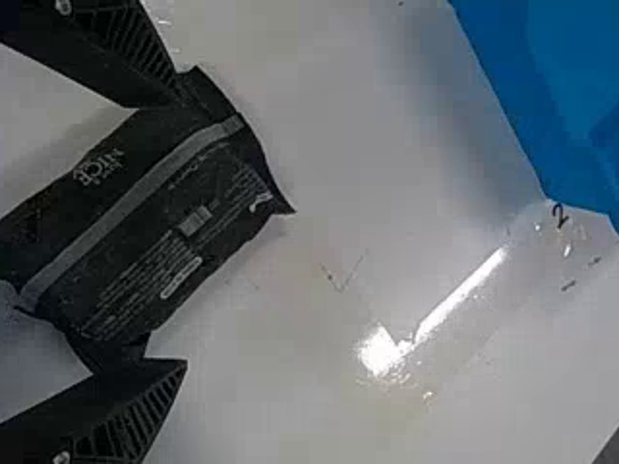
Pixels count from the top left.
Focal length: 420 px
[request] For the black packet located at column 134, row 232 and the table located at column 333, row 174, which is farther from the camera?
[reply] The table.
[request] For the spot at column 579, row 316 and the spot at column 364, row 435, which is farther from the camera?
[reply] The spot at column 579, row 316.
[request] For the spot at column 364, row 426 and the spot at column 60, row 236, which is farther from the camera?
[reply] The spot at column 364, row 426.
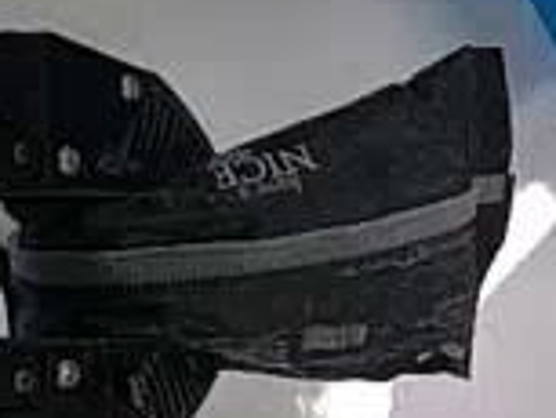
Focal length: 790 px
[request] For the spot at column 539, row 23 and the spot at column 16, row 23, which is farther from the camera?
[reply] The spot at column 539, row 23.
